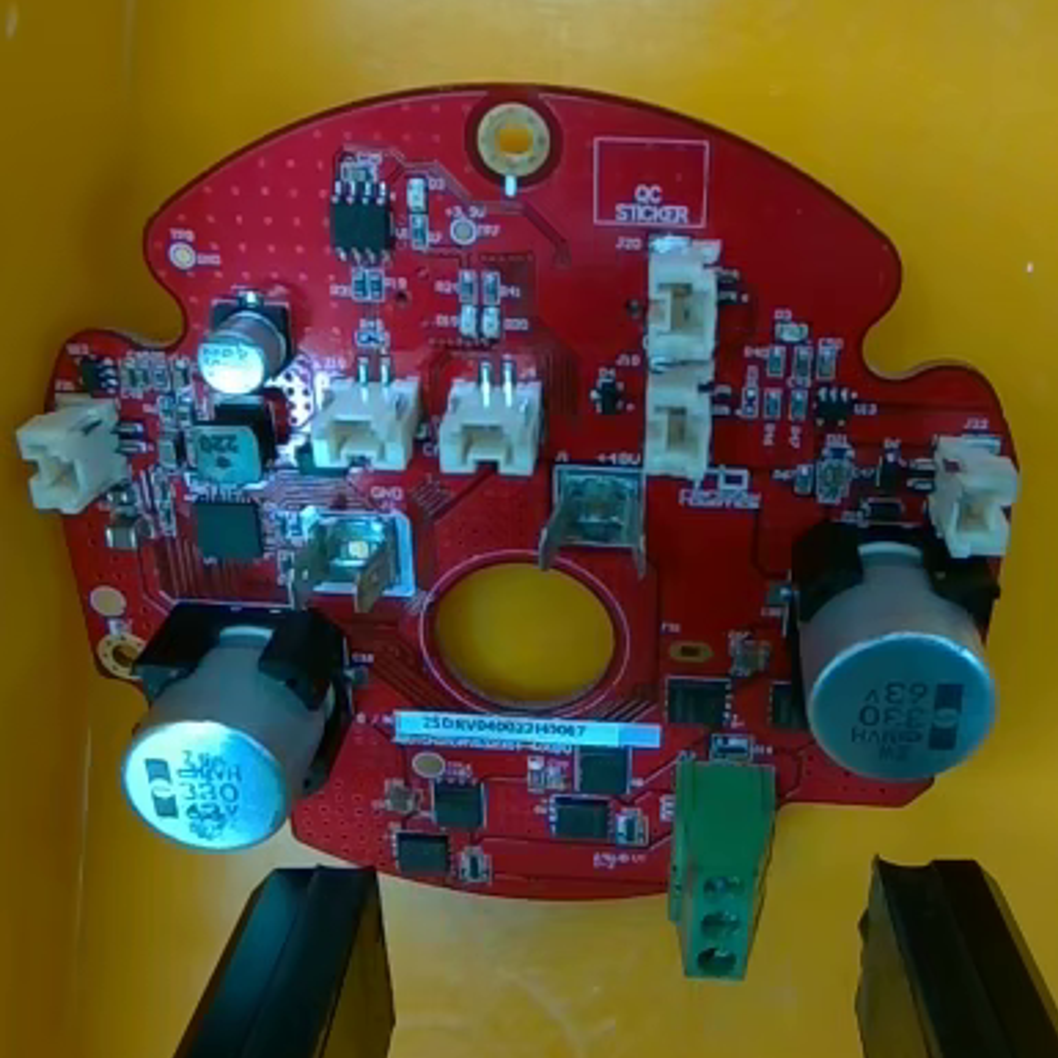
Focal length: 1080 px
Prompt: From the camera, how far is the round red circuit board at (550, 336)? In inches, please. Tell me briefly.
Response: From the lens, the round red circuit board at (550, 336) is about 3.7in away.

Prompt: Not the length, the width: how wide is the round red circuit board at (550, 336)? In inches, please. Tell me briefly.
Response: Side to side, the width of the round red circuit board at (550, 336) is about 3.5in.

